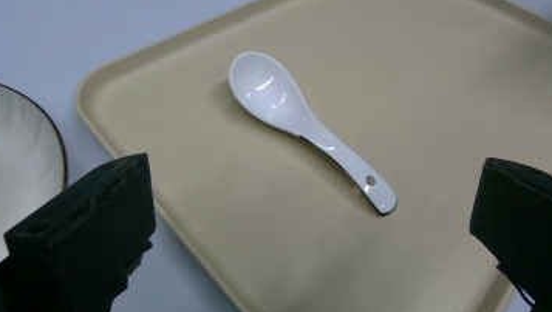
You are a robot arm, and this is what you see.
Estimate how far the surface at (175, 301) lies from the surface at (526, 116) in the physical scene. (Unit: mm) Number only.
275
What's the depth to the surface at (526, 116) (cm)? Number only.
25.1
